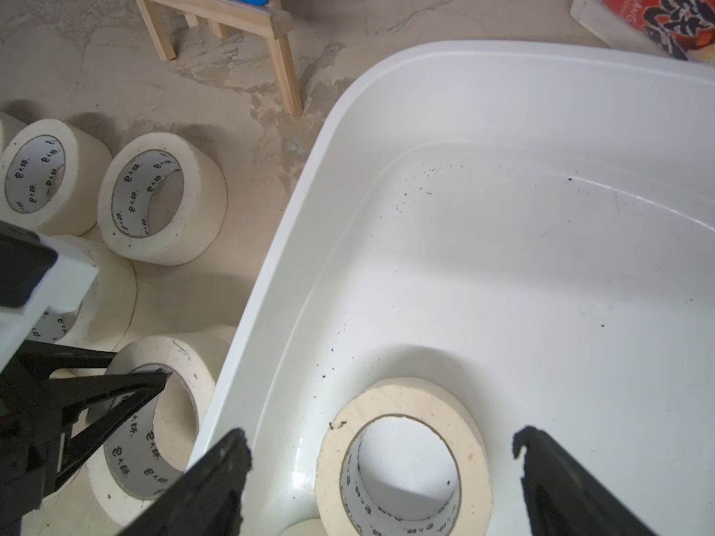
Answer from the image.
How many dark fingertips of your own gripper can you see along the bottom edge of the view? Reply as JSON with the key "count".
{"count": 2}
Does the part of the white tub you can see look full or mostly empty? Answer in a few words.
Mostly empty
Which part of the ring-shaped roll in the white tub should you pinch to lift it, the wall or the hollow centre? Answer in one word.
Wall
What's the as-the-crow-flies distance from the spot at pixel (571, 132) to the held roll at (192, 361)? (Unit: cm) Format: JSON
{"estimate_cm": 30.6}
